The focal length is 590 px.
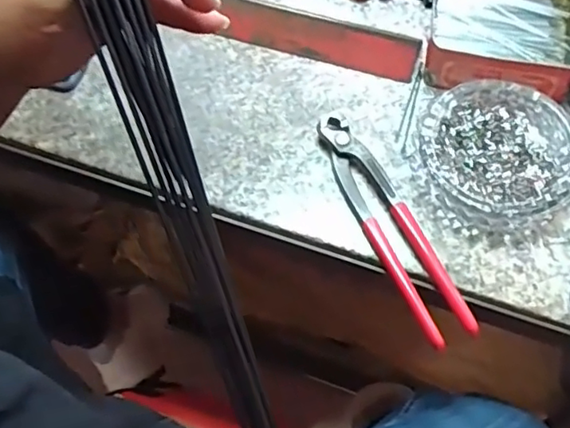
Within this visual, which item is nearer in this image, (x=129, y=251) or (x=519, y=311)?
(x=519, y=311)

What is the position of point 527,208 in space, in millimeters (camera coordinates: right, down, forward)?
(177, -4, 431)

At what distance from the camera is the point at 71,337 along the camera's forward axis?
85.8 centimetres

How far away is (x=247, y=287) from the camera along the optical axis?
1165 millimetres

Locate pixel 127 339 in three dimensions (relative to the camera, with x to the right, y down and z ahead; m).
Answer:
(-0.238, 0.191, 0.906)

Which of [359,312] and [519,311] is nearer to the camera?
[519,311]

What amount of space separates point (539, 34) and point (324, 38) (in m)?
0.184

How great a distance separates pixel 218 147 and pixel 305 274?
0.669 metres

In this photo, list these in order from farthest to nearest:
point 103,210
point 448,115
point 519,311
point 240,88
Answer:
1. point 103,210
2. point 240,88
3. point 448,115
4. point 519,311

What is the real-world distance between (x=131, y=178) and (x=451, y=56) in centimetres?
28.1

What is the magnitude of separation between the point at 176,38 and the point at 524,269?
36.2cm

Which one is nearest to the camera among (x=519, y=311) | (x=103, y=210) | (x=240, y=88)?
(x=519, y=311)

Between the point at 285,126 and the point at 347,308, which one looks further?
the point at 347,308

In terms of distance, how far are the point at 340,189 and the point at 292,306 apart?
2.312 ft

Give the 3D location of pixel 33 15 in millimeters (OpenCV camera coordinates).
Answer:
(-104, -82, 248)

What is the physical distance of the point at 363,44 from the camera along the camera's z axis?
0.522 metres

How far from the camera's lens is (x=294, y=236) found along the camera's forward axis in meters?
0.467

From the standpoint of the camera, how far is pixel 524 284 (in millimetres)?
437

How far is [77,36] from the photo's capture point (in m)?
0.263

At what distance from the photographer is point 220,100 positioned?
52.0cm

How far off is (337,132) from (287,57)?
10.2 cm

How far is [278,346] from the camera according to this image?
3.796ft

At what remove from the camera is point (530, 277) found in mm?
439
